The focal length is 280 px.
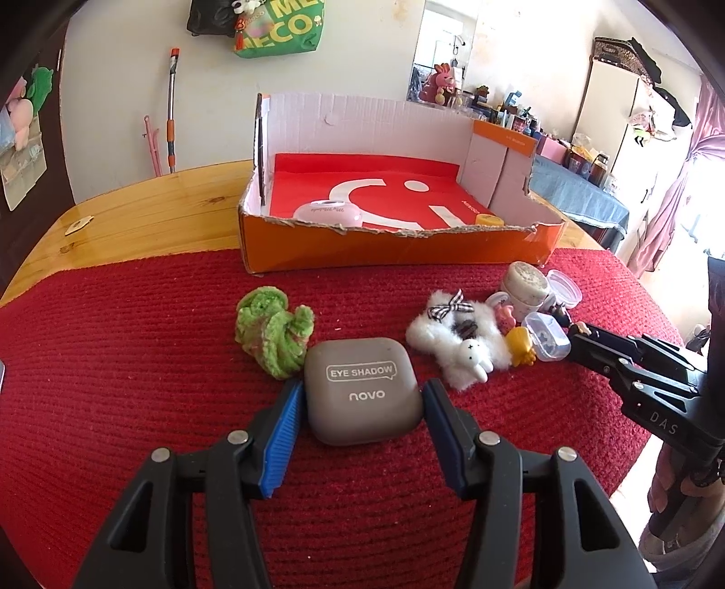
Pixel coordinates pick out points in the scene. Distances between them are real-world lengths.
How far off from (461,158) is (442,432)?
382 mm

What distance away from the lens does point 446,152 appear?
33.0 cm

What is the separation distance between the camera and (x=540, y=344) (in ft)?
0.48

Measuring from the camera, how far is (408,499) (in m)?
0.10

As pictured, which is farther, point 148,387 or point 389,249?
point 389,249

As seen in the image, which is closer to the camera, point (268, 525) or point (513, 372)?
point (268, 525)

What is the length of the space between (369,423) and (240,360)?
0.07 meters

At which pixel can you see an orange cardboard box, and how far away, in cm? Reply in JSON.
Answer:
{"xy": [399, 243], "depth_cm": 16.6}

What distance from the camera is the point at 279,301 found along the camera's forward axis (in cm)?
13.1

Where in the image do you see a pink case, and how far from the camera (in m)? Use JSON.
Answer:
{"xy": [327, 213], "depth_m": 0.181}

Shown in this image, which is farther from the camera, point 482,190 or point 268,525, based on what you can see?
point 482,190

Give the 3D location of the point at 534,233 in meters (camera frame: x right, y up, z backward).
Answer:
(0.129, 0.061, -0.174)

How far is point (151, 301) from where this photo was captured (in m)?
0.15

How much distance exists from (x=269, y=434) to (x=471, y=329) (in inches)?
4.69

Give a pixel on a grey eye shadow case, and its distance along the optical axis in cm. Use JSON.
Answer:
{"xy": [361, 390], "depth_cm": 10.9}

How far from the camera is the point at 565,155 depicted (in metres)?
1.06

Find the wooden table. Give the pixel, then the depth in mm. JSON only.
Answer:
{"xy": [136, 218], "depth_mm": 232}

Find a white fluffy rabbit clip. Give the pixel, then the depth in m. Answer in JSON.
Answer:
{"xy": [458, 340], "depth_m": 0.140}

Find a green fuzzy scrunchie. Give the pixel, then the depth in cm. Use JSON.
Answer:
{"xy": [274, 331], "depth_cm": 11.5}

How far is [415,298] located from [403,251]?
0.106 ft

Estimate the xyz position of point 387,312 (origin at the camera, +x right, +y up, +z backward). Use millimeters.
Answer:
(15, 1, -166)

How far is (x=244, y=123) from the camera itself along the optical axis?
0.91 m

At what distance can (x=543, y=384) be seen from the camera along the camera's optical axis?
0.462ft
